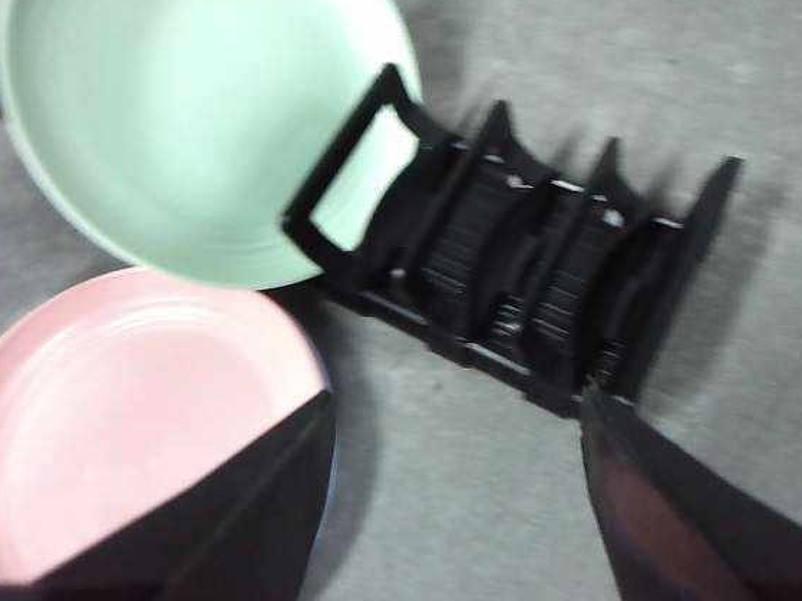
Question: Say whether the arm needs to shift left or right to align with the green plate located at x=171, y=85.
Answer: left

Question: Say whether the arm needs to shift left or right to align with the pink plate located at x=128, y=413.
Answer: left

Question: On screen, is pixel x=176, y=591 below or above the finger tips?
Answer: below

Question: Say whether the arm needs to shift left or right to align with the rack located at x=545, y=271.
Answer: right

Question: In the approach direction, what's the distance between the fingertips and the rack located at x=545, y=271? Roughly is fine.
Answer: 5 in

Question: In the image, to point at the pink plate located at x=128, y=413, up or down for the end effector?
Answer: down

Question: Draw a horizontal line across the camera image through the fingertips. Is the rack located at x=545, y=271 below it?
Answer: no

